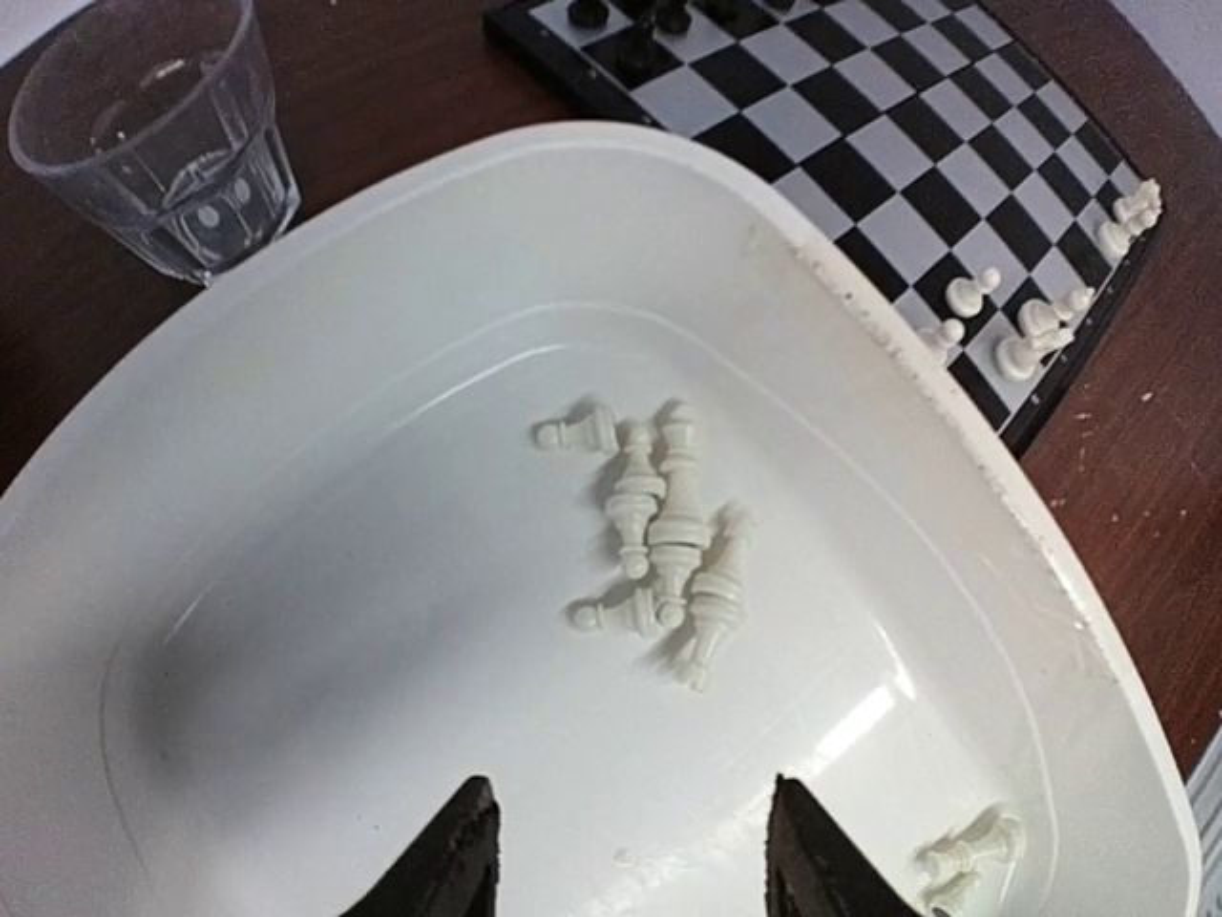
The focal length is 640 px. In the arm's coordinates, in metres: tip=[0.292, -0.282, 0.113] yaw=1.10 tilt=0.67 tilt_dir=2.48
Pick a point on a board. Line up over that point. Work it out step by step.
Board: at (927, 142)
Spot straight below the gripper: (587, 723)
Gap right in the image: about 0.142 m
Gap up in the image: about 0.230 m
Image right, in the arm's axes = (cos(yaw), sin(yaw)) = (cos(1.10), sin(1.10)) = (0.454, 0.891)
Image up, in the arm's axes = (-sin(yaw), cos(yaw)) = (-0.891, 0.454)
Move = gap right * image right + gap up * image up = 0.142 * (0.454, 0.891) + 0.230 * (-0.891, 0.454) = (-0.140, 0.231) m
Goal = tip + move = (0.292, -0.282) + (-0.140, 0.231) = (0.152, -0.051) m
Distance to move = sqrt((-0.140)^2 + 0.231^2) = 0.270 m
Lined up to begin with (within 0.02 m)? 0.270 >= 0.02, so no
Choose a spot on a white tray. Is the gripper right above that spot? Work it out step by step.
White tray: at (294, 553)
Spot straight below the gripper: (587, 723)
Gap right in the image: about -0.094 m
Gap up in the image: about 0.049 m
Image right, in the arm's axes = (cos(yaw), sin(yaw)) = (cos(1.10), sin(1.10)) = (0.454, 0.891)
Image up, in the arm's axes = (-sin(yaw), cos(yaw)) = (-0.891, 0.454)
Move = gap right * image right + gap up * image up = -0.094 * (0.454, 0.891) + 0.049 * (-0.891, 0.454) = (-0.086, -0.062) m
Goal = tip + move = (0.292, -0.282) + (-0.086, -0.062) = (0.206, -0.344) m
Distance to move = sqrt((-0.086)^2 + (-0.062)^2) = 0.106 m
Lined up (within 0.02 m)? 0.106 >= 0.02, so no
